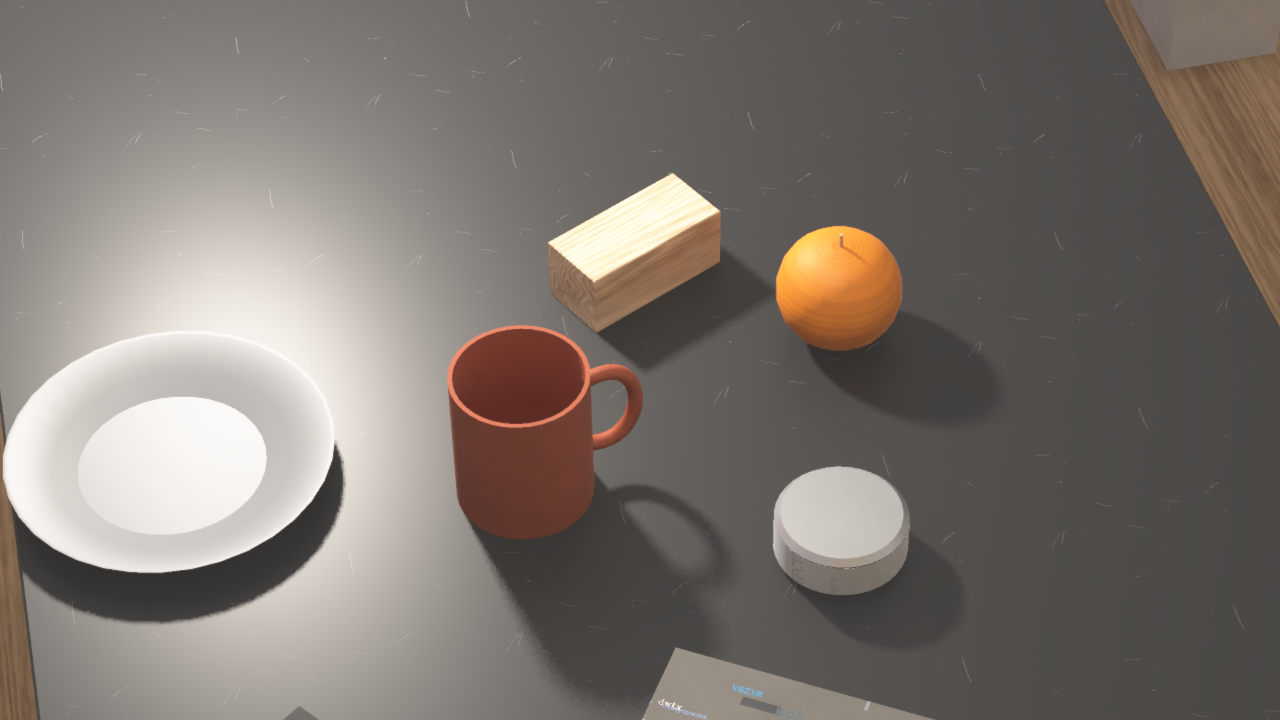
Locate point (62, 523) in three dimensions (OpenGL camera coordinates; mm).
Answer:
(-367, -104, -1986)

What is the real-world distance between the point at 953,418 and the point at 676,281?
222 millimetres

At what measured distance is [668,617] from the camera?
1941mm

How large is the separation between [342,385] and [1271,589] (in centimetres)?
62.2

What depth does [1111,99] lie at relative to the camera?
7.486ft

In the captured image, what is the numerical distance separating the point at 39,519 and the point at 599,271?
40.3cm

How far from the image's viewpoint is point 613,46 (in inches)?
91.84

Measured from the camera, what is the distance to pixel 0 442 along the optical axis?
333.7 cm

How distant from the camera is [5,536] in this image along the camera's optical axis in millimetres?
3242

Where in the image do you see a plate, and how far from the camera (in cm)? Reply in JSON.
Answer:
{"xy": [168, 451], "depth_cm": 204.2}

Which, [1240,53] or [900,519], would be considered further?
[1240,53]

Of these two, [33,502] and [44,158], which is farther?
[44,158]

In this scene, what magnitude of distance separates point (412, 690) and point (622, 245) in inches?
14.51

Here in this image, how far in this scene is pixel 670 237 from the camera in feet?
6.934

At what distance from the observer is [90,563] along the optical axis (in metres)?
1.953

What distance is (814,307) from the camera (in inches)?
80.90

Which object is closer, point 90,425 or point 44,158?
point 90,425

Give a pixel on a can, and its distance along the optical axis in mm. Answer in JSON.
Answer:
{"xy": [841, 531], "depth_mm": 1943}

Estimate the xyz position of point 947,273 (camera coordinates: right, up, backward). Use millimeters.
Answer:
(212, 60, -2155)
